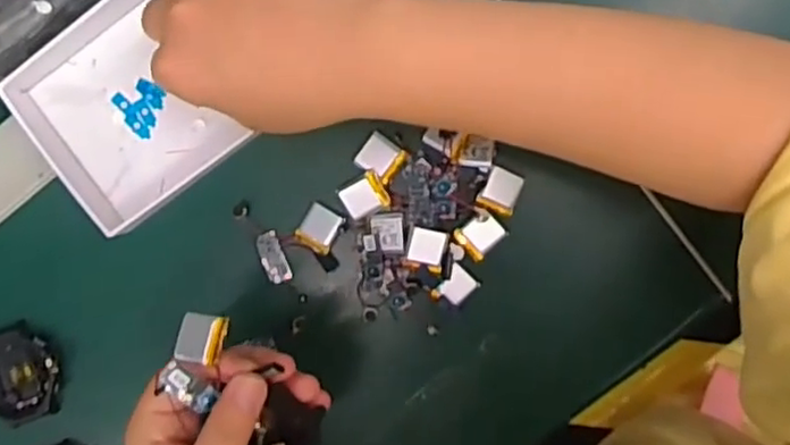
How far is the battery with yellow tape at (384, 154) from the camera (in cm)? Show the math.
Edges: (363, 145), (398, 171)
Real size ≈ 2.3 cm
Size in pixels = √((398 - 363)² + (171 - 145)²) = 44 px
Focal length ≈ 750 px
Depth = focal length · real size / size in pixels = 750 · 2.3 / 44 = 39.2 cm
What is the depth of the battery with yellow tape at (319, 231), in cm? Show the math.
Edges: (331, 209), (308, 247)
Real size ≈ 2.4 cm
Size in pixels = √((331 - 308)² + (247 - 209)²) = 44 px
Depth = focal length · real size / size in pixels = 750 · 2.4 / 44 = 40.9 cm
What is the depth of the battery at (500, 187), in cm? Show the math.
Edges: (509, 170), (490, 210)
Real size ≈ 2.4 cm
Size in pixels = √((509 - 490)² + (210 - 170)²) = 44 px
Depth = focal length · real size / size in pixels = 750 · 2.4 / 44 = 40.9 cm
